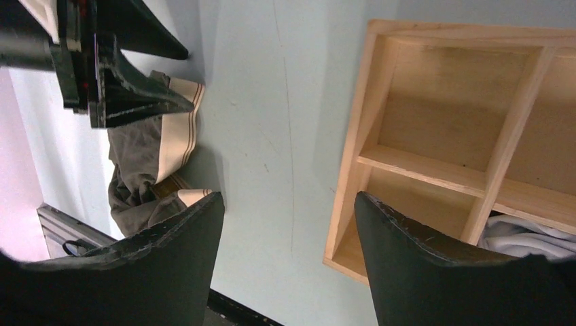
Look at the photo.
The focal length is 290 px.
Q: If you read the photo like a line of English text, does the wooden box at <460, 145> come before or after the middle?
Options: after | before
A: after
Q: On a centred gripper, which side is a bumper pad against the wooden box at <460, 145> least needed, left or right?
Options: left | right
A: left
